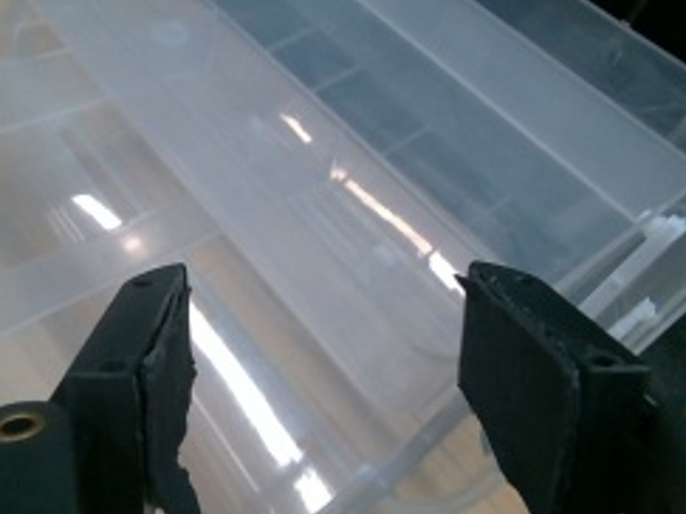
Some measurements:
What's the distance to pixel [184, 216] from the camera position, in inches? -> 14.3 inches
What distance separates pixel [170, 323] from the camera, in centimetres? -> 8.5 centimetres
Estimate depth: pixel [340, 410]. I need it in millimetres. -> 313 millimetres
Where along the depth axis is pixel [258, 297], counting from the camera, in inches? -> 13.4 inches
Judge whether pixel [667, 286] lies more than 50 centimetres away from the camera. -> no
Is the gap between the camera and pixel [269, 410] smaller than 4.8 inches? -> no
